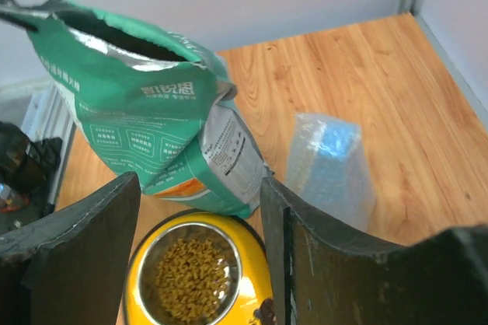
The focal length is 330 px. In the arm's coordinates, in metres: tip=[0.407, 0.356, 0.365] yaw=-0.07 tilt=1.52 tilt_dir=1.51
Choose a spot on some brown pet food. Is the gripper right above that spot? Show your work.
Brown pet food: pixel (191, 279)
Where the gripper would land: (256, 308)
Gap right in the image ≈ -0.085 m
Gap up in the image ≈ 0.042 m
Image right, in the arm's axes = (cos(yaw), sin(yaw)) = (cos(-0.07), sin(-0.07)) = (0.998, -0.070)
Image up, in the arm's axes = (-sin(yaw), cos(yaw)) = (0.070, 0.998)
Move = gap right · image right + gap up · image up = -0.085 · (0.998, -0.070) + 0.042 · (0.070, 0.998) = (-0.082, 0.048) m
New position = tip + move = (0.407, 0.356) + (-0.082, 0.048) = (0.325, 0.404) m
Distance to move = √((-0.082)² + 0.048²) = 0.095 m
Lined up (within 0.02 m)? 0.095 ≥ 0.02, so no
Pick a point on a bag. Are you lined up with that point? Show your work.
Bag: pixel (148, 89)
Where the gripper would land: (256, 308)
Gap right in the image ≈ -0.053 m
Gap up in the image ≈ 0.112 m
Image right, in the arm's axes = (cos(yaw), sin(yaw)) = (cos(-0.07), sin(-0.07)) = (0.998, -0.070)
Image up, in the arm's axes = (-sin(yaw), cos(yaw)) = (0.070, 0.998)
Move = gap right · image right + gap up · image up = -0.053 · (0.998, -0.070) + 0.112 · (0.070, 0.998) = (-0.045, 0.115) m
New position = tip + move = (0.407, 0.356) + (-0.045, 0.115) = (0.362, 0.471) m
Distance to move = √((-0.045)² + 0.115²) = 0.123 m
Lined up (within 0.02 m)? 0.123 ≥ 0.02, so no
